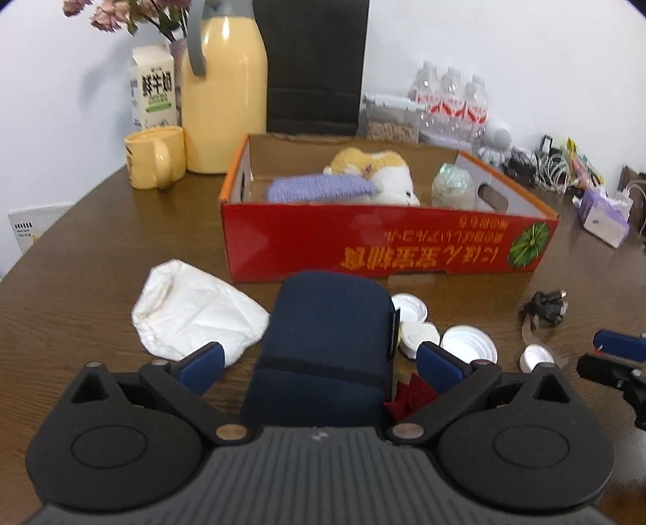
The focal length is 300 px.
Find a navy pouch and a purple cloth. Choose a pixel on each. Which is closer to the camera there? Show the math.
Navy pouch: pixel (324, 367), depth ≈ 13.6 cm
Purple cloth: pixel (319, 186), depth ≈ 27.4 cm
Comparison: 13.6 < 27.4
Answer: navy pouch
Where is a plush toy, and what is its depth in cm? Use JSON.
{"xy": [386, 170], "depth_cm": 33.8}
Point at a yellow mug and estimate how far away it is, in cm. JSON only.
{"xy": [156, 155], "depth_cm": 32.9}
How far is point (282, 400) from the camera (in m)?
0.128
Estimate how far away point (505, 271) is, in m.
0.272
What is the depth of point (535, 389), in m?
0.069
